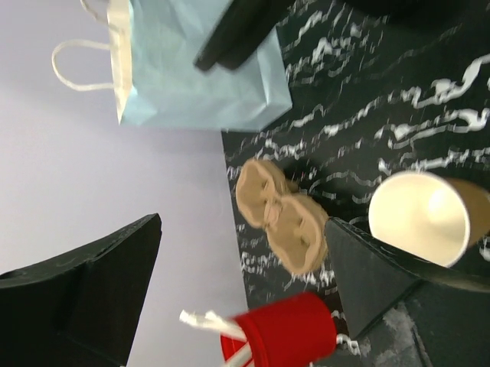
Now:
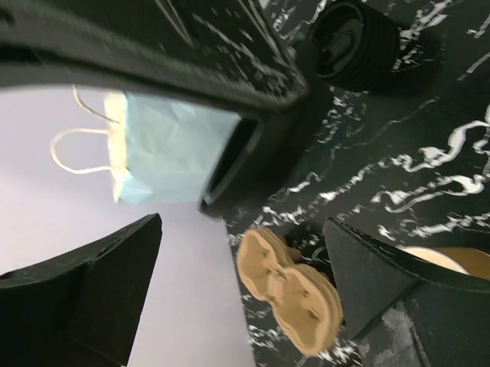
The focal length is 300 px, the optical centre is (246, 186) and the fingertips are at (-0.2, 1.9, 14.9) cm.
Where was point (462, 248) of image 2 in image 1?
[455, 181]
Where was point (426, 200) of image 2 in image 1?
[427, 137]
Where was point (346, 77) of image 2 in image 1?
[368, 1]
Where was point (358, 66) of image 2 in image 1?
out of view
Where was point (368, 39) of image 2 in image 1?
out of view
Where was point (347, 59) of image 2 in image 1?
out of view
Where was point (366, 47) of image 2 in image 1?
out of view
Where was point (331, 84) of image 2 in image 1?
[351, 8]
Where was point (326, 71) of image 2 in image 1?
out of view
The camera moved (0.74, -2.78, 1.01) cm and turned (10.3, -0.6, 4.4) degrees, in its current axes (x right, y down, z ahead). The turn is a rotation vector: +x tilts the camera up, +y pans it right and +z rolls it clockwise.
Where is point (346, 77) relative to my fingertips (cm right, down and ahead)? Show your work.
In image 1: (368, 1)
Lens distortion: too large to triangulate
Depth ≈ 33.4 cm
Right of the camera ≈ 11.3 cm
Down from the camera ≈ -12.2 cm
Offset = (right, down, depth) - fingertips = (11.3, -12.2, 33.4) - (-0.2, 1.9, 14.9) = (11.5, -14.1, 18.5) cm
Between the fingers? no
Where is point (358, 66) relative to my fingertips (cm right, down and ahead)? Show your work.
In image 1: out of view, so can't triangulate
Depth ≈ 32.2 cm
Right of the camera ≈ 12.2 cm
Down from the camera ≈ -13.1 cm
Offset = (right, down, depth) - fingertips = (12.2, -13.1, 32.2) - (-0.2, 1.9, 14.9) = (12.4, -15.0, 17.3) cm
Between the fingers? no
